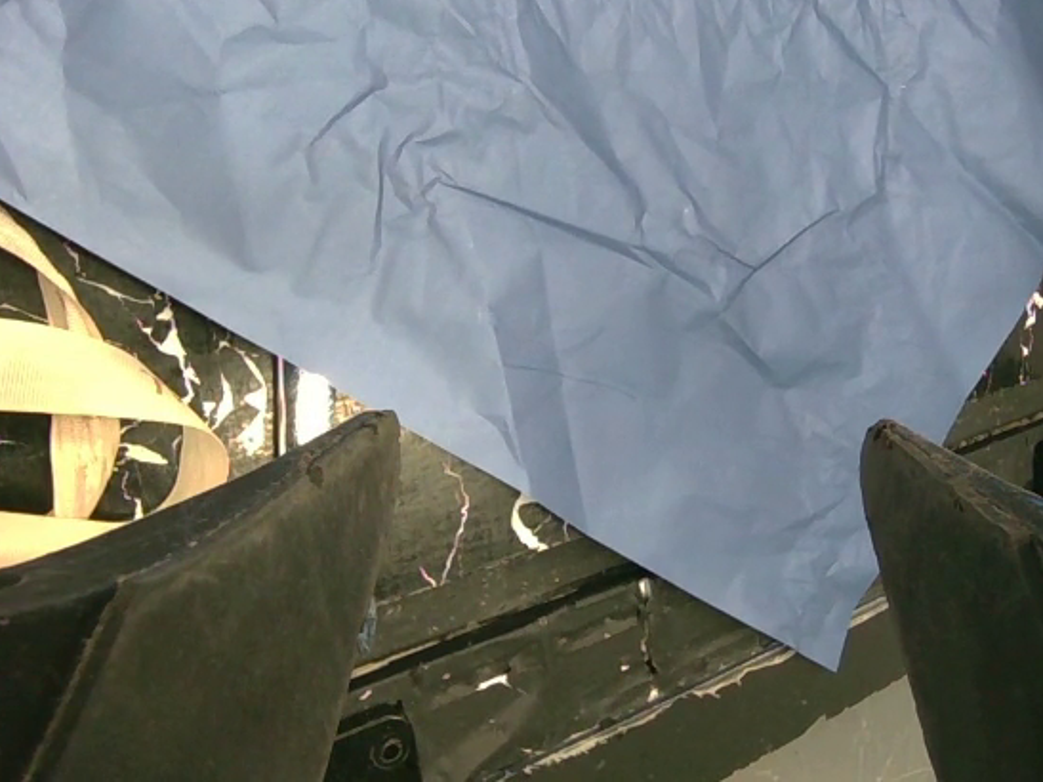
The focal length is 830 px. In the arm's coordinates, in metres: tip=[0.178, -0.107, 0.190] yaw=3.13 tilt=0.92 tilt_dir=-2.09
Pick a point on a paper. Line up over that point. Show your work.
Paper: at (611, 157)
Spot straight below the gripper: (370, 338)
Gap right in the picture ≈ 0.098 m
Gap up in the picture ≈ 0.068 m
Picture right, in the arm's axes = (cos(yaw), sin(yaw)) = (cos(3.13), sin(3.13)) = (-1.000, 0.012)
Picture up, in the arm's axes = (-sin(yaw), cos(yaw)) = (-0.012, -1.000)
Move = gap right * picture right + gap up * picture up = 0.098 * (-1.000, 0.012) + 0.068 * (-0.012, -1.000) = (-0.099, -0.067) m
Target = tip + move = (0.178, -0.107) + (-0.099, -0.067) = (0.079, -0.174) m
Distance to move = sqrt((-0.099)^2 + (-0.067)^2) = 0.120 m
Lined up before moving (within 0.02 m)? 0.120 >= 0.02, so no
